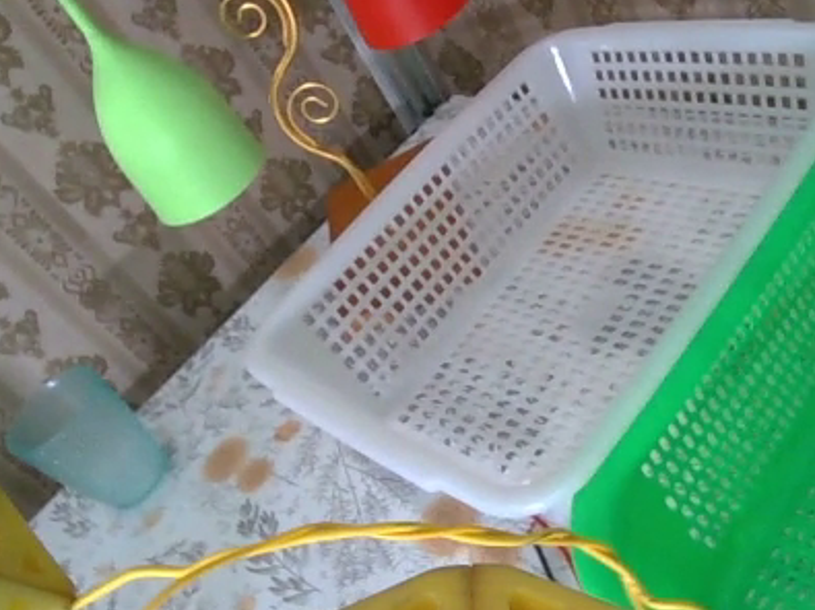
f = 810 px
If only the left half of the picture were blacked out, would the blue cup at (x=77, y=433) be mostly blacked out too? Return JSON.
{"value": "yes"}
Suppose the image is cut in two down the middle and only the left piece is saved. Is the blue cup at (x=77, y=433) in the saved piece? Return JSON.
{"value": "yes"}
